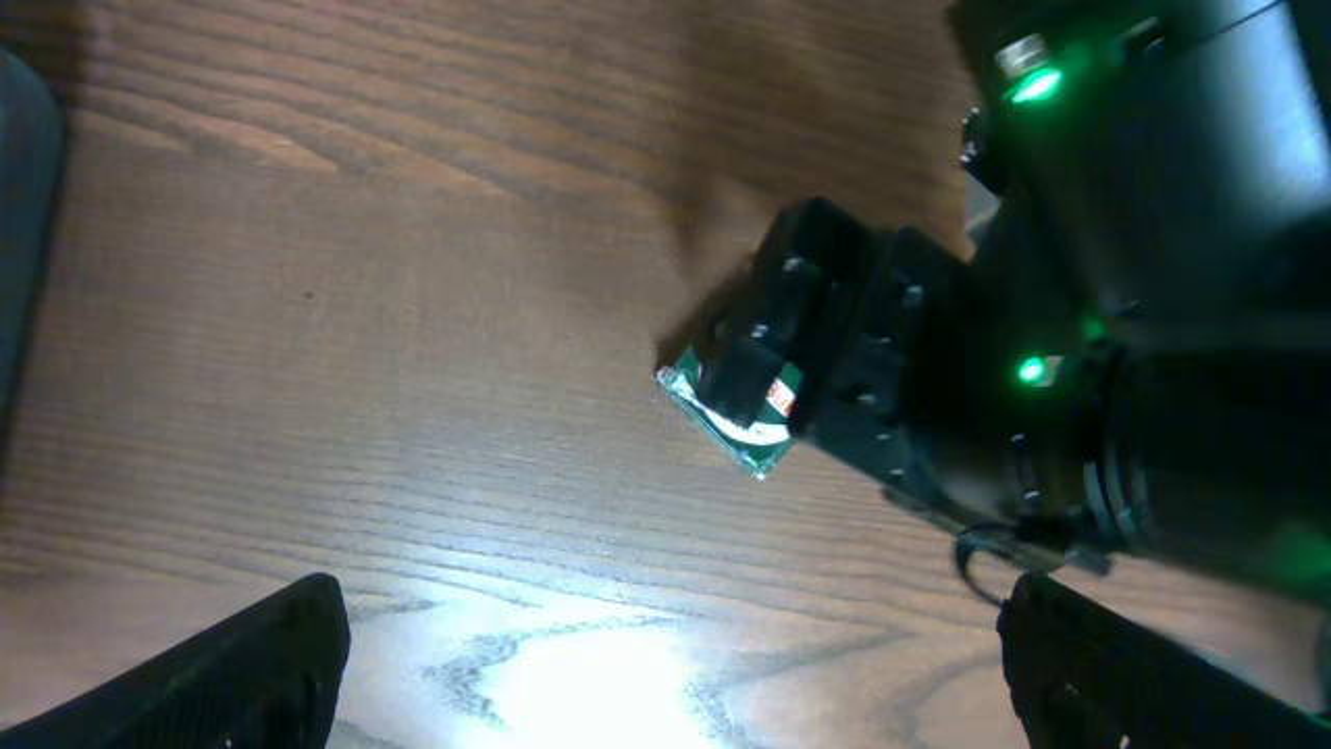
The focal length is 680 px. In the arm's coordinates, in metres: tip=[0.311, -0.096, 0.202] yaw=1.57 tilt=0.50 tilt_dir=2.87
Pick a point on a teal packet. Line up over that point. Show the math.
Teal packet: at (755, 450)
Spot straight below the gripper: (599, 461)
Gap right in the image ≈ 0.065 m
Gap up in the image ≈ 0.007 m
Image right, in the arm's axes = (cos(yaw), sin(yaw)) = (cos(1.57), sin(1.57)) = (0.001, 1.000)
Image up, in the arm's axes = (-sin(yaw), cos(yaw)) = (-1.000, 0.001)
Move = gap right × image right + gap up × image up = 0.065 × (0.001, 1.000) + 0.007 × (-1.000, 0.001) = (-0.007, 0.065) m
Goal = tip + move = (0.311, -0.096) + (-0.007, 0.065) = (0.304, -0.031) m
Length of the move = √((-0.007)² + 0.065²) = 0.065 m
Lined up before moving (within 0.02 m)? 0.065 ≥ 0.02, so no
